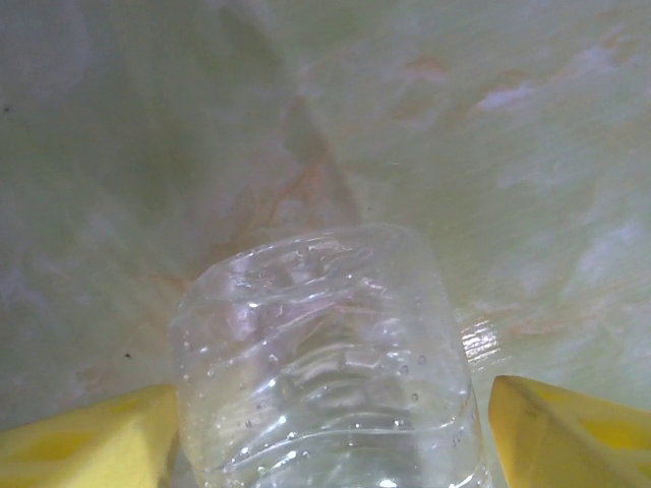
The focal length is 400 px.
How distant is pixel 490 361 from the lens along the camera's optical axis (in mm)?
127

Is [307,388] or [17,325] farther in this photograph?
[17,325]

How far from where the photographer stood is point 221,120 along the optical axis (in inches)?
4.38

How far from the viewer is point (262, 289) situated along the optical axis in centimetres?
11.4

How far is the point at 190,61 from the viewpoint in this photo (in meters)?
0.108

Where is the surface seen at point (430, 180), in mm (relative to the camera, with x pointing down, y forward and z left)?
(-18, 113, -29)

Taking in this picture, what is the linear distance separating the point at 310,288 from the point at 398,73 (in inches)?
2.50

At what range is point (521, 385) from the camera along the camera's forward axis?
3.25 inches

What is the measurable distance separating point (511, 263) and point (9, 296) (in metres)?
0.159

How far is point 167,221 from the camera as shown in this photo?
11.9cm

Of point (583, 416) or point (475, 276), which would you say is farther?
point (475, 276)

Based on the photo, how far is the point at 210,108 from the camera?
0.111m

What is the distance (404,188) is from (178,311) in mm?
80

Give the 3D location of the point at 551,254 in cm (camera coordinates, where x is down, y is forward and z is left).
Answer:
(0.3, 11.7, -6.7)

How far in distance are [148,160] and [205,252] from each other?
3.2 cm

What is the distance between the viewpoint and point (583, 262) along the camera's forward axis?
0.118 m
